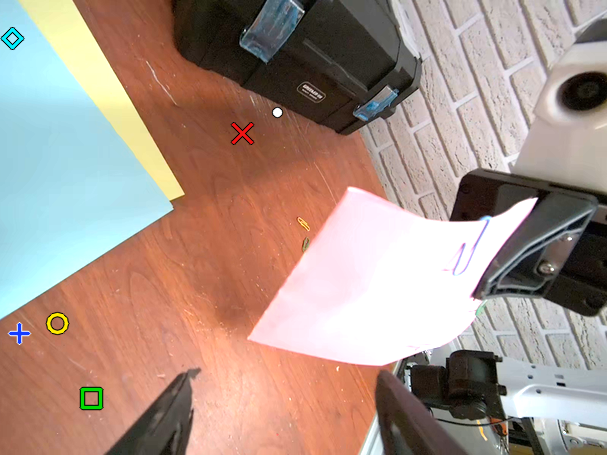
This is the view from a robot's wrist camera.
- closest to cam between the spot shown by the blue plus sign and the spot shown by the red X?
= spot shown by the blue plus sign
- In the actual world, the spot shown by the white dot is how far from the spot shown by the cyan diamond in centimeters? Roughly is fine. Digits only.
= 31
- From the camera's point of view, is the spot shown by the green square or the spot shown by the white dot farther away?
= spot shown by the white dot
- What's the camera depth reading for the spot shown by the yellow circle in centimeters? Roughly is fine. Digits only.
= 17
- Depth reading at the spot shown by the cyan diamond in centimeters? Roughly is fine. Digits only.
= 20
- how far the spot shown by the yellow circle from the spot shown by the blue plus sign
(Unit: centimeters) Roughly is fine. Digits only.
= 2
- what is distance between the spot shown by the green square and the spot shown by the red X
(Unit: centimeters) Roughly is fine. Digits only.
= 31
